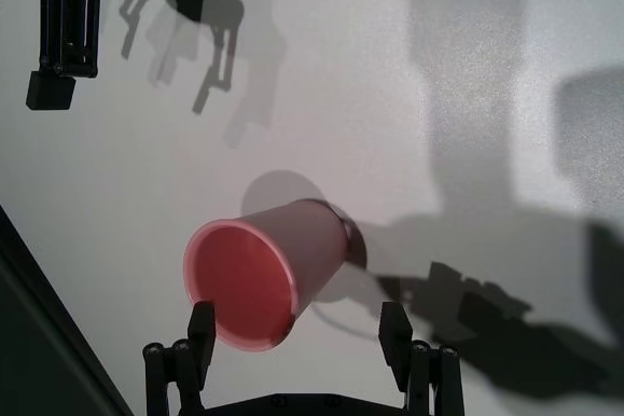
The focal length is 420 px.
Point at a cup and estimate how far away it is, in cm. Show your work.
Location: (259, 277)
Opposite edges: (189, 298), (345, 259)
Size in pixels = √((345 - 189)² + (298 - 259)²) = 161 px
Real size ≈ 9.3 cm
Distance = focal length · real size / size in pixels = 420 · 9.3 / 161 = 24.3 cm
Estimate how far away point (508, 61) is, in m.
0.20
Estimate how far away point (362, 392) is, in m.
0.28
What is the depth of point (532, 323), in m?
0.21
